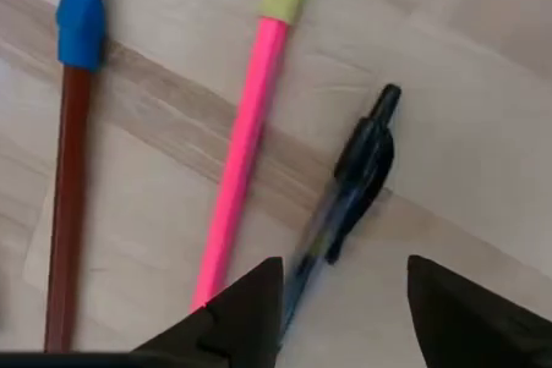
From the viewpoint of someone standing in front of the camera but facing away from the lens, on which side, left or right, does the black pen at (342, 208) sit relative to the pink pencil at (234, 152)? Right.
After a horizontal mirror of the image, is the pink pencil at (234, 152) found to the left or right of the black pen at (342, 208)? Right.
